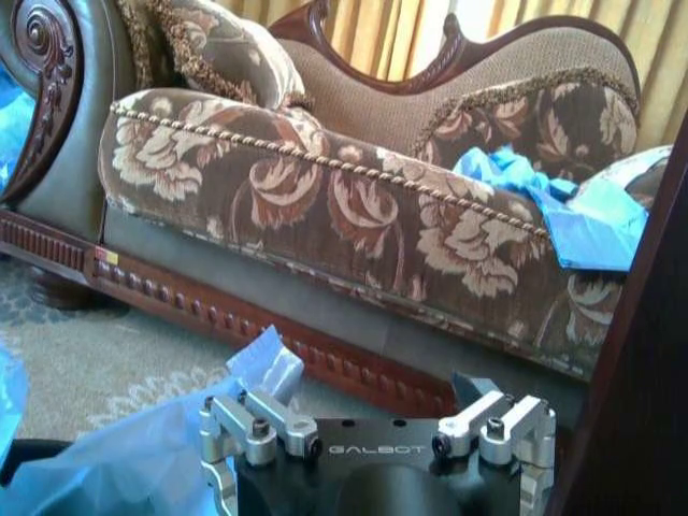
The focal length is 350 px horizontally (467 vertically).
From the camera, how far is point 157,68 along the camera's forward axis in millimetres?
802

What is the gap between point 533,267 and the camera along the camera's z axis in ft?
2.052

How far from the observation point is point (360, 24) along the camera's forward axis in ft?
6.990

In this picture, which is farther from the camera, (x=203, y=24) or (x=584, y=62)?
(x=584, y=62)

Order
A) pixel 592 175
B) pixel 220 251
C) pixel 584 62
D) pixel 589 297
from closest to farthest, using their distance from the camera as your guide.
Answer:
pixel 589 297 → pixel 220 251 → pixel 592 175 → pixel 584 62

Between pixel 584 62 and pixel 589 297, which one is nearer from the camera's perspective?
pixel 589 297

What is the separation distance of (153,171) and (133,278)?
0.224 meters

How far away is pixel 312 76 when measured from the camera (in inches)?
58.98

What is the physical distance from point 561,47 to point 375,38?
102.8 cm

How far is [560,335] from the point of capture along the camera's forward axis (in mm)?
622

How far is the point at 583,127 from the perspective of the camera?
3.964ft

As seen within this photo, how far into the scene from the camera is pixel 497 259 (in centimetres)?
63.0

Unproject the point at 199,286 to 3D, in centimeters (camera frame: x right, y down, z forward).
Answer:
(-33.0, 3.6, 78.0)

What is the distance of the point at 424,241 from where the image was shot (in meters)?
0.638

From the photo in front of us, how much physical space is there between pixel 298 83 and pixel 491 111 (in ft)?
2.347

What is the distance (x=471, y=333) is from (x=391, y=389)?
0.651 feet

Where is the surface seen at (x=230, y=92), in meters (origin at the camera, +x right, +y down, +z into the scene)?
(-0.269, -0.298, 0.805)
